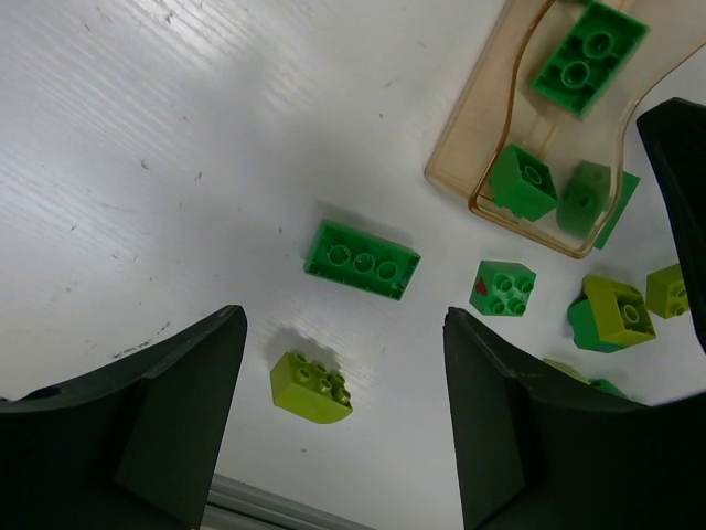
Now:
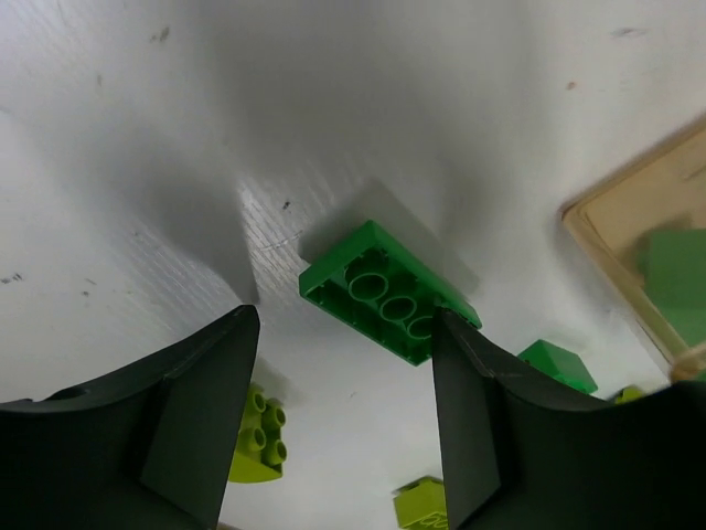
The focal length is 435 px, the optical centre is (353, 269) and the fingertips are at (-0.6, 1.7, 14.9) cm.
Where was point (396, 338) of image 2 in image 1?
[375, 284]
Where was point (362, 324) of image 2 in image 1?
[349, 280]
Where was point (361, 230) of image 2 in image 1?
[321, 225]
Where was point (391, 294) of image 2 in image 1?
[354, 255]
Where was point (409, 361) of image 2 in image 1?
[392, 298]
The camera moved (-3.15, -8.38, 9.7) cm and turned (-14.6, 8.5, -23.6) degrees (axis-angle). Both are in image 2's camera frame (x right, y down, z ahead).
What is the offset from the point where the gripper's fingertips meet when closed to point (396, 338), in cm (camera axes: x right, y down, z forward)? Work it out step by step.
In image 1: (375, 284)
Lens distortion: small
Without the rotation = (375, 284) rotated by (14.6, -8.5, 23.6) degrees = (327, 169)
Disparity in y = 169 - 338 = -169 px
Pixels from centre = 169 - 269 = -100 px
Depth = (focal length * move down - pixels from centre * move ahead) / disparity = (435 * (-8.38) - (-100) * 9.7) / (-169) = (-3645.3 - (-970)) / (-169) = -2675.3 / (-169) = 15.8 cm
Right of the camera = (x - centre x) * depth / focal length = (396 - 353) * 15.8 / 435 = 1.6 cm
Down from the camera = (y - centre y) * depth / focal length = (338 - 269) * 15.8 / 435 = 2.5 cm
From the fingertips = (right, down, depth) - fingertips = (1.6, 2.5, 15.8) - (-0.6, 1.7, 14.9) = (2.2, 0.8, 0.9) cm
Would the fingertips close on that exact spot? maybe
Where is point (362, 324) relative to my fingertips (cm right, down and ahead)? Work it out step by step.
In image 1: (349, 280)
Lens distortion: small
Without the rotation = (349, 280) rotated by (14.6, -8.5, 23.6) degrees = (303, 154)
Disparity in y = 154 - 324 = -170 px
Pixels from centre = 154 - 269 = -115 px
Depth = (focal length * move down - pixels from centre * move ahead) / disparity = (435 * (-8.38) - (-115) * 9.7) / (-170) = (-3645.3 - (-1115.5)) / (-170) = -2529.8 / (-170) = 14.9 cm
Right of the camera = (x - centre x) * depth / focal length = (362 - 353) * 14.9 / 435 = 0.3 cm
Down from the camera = (y - centre y) * depth / focal length = (324 - 269) * 14.9 / 435 = 1.9 cm
From the fingertips = (right, down, depth) - fingertips = (0.3, 1.9, 14.9) - (-0.6, 1.7, 14.9) = (0.9, 0.2, 0.0) cm
Would the fingertips close on that exact spot? yes
